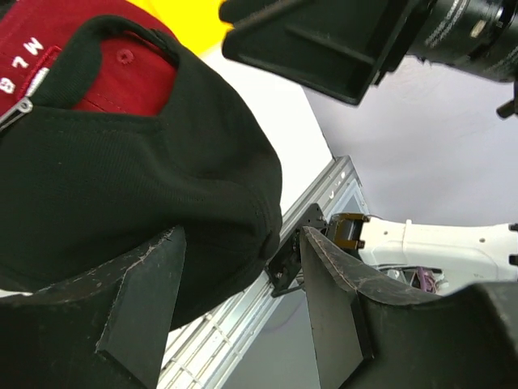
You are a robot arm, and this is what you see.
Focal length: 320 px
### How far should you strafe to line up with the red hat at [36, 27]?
Left by 3.6 inches

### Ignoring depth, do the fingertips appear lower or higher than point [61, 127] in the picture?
Lower

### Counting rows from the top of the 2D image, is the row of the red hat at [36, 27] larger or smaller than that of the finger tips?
Smaller

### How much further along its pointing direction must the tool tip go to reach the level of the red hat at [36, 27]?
2.6 inches

